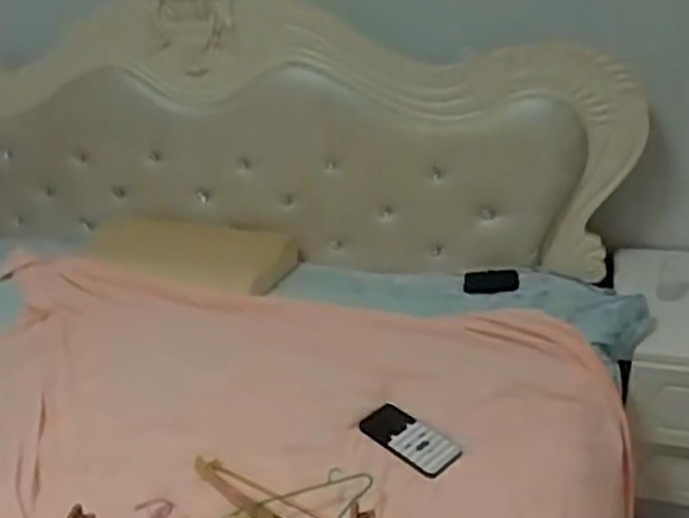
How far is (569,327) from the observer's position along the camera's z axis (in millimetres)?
1280

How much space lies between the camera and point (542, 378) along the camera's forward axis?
3.997 feet

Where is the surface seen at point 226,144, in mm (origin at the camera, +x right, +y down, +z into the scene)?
(-241, -233, 1536)

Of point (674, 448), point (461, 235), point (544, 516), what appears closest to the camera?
point (544, 516)

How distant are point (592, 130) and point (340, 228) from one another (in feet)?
1.70

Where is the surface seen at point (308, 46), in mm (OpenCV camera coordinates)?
(-67, -390, 1397)

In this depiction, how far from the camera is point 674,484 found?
4.667ft

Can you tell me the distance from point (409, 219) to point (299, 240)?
0.771 ft

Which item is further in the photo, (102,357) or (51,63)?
(51,63)

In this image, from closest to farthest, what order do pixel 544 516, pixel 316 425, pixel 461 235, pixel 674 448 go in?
1. pixel 544 516
2. pixel 316 425
3. pixel 674 448
4. pixel 461 235

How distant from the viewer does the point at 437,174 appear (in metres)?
1.44

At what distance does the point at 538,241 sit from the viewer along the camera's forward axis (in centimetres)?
153.6

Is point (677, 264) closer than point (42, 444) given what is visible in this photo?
No

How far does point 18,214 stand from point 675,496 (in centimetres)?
150.5

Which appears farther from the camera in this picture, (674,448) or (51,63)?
(51,63)

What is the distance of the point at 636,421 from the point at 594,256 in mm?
305

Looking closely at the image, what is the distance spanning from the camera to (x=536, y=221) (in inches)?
58.90

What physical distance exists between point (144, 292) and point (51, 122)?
0.52 m

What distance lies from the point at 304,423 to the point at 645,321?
0.59 metres

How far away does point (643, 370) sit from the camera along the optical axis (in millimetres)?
1303

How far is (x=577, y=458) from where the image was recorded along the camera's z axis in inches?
45.39

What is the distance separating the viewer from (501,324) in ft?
4.22

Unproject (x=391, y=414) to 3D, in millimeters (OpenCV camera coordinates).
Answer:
(73, 244, 1208)
